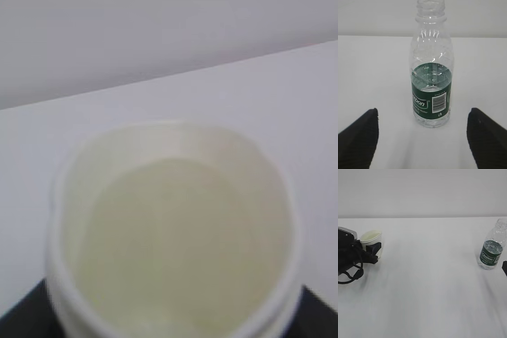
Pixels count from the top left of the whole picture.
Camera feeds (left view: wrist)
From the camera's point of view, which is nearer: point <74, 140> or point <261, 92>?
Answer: point <74, 140>
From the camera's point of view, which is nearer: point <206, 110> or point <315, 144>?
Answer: point <315, 144>
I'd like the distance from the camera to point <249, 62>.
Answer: 38.6 cm
